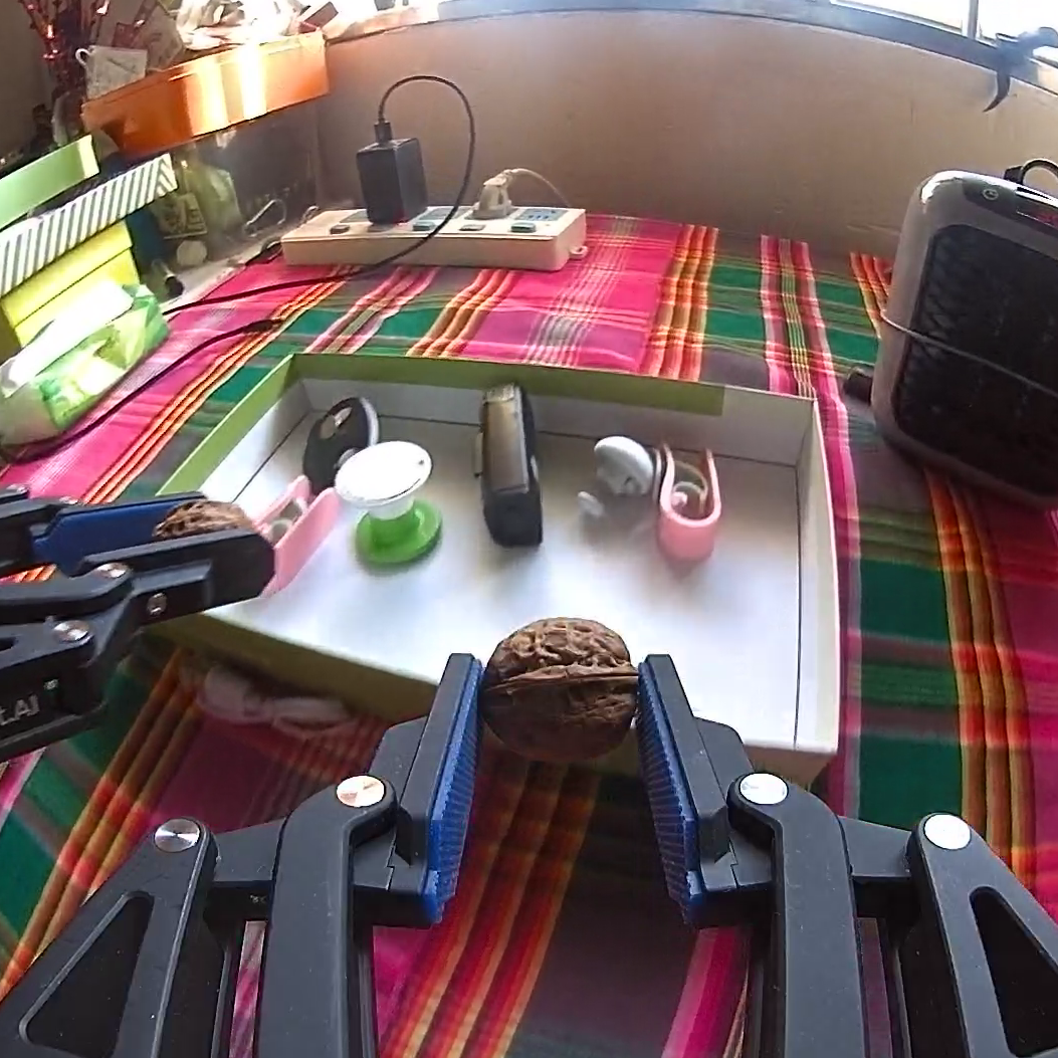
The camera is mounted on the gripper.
**If you slide a sheet of paper up over the printed photo from its bottom edge, which of the pink clip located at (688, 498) or the power strip gets hidden first?**
the pink clip

**After rotating the image 180 degrees, would the power strip be shown lower than the pink clip?**
yes

